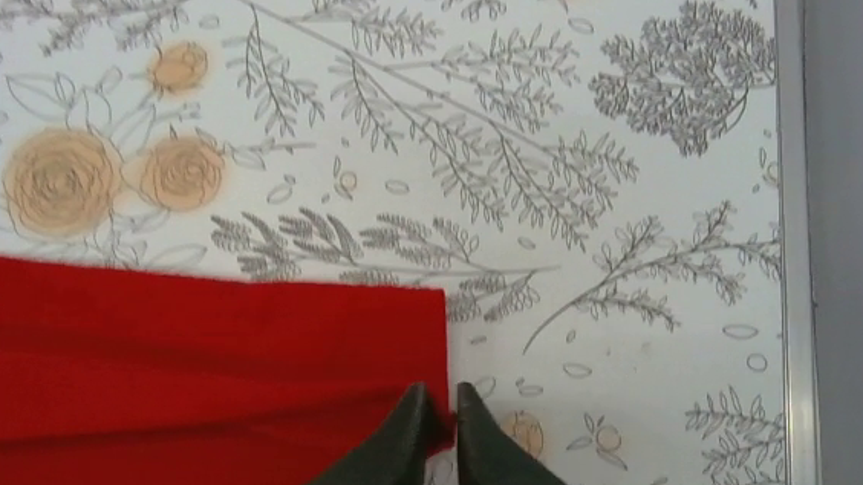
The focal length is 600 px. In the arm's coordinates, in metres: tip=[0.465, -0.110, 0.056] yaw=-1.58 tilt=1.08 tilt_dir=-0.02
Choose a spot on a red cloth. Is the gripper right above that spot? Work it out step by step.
Red cloth: pixel (106, 381)
Spot straight below the gripper: (438, 405)
Error right in the image ~ -0.102 m
Error up in the image ~ 0.007 m
Image right, in the arm's axes = (cos(yaw), sin(yaw)) = (cos(-1.58), sin(-1.58)) = (-0.009, -1.000)
Image up, in the arm's axes = (-sin(yaw), cos(yaw)) = (1.000, -0.009)
Move = error right * image right + error up * image up = -0.102 * (-0.009, -1.000) + 0.007 * (1.000, -0.009) = (0.008, 0.102) m
Goal = tip + move = (0.465, -0.110) + (0.008, 0.102) = (0.473, -0.008) m
Length of the move = sqrt(0.008**2 + 0.102**2) = 0.102 m
Lined up (within 0.02 m)? 0.102 >= 0.02, so no
